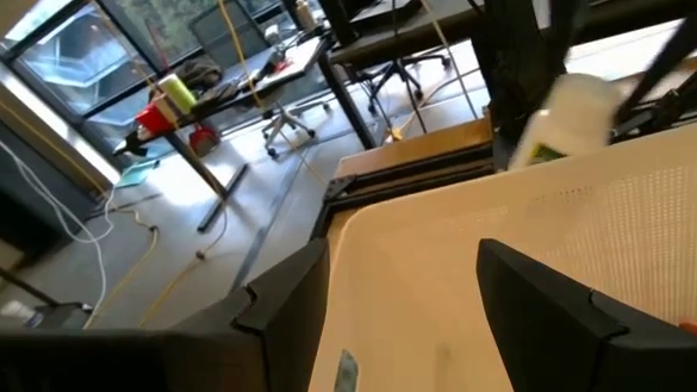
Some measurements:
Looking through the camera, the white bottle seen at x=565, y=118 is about 0.3 m away.
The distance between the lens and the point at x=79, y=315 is 2.9 m.
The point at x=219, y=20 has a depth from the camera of 3.2 m.
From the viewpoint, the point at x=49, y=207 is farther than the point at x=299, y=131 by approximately 0.7 m.
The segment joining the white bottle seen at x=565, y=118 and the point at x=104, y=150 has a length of 5.5 m.
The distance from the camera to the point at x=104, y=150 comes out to 4.8 m.
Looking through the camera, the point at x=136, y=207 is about 4.2 m away.
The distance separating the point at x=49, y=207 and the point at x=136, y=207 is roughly 1.0 m.
